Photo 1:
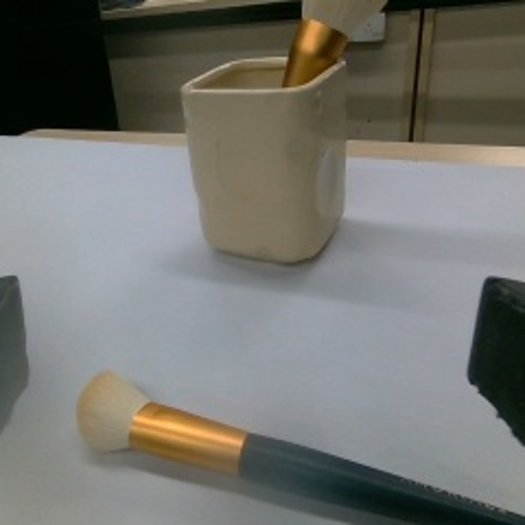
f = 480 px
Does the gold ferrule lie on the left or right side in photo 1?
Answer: left
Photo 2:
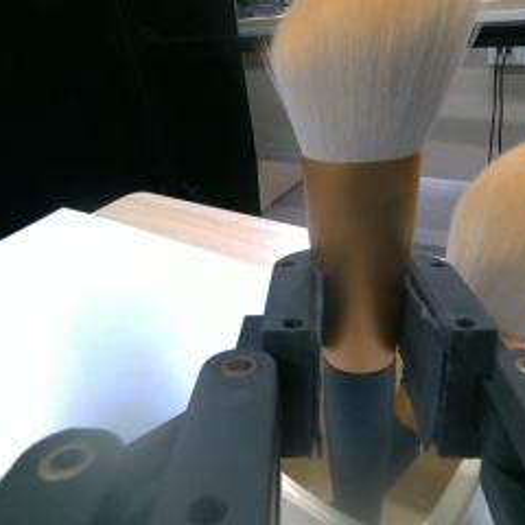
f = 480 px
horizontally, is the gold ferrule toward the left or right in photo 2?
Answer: right
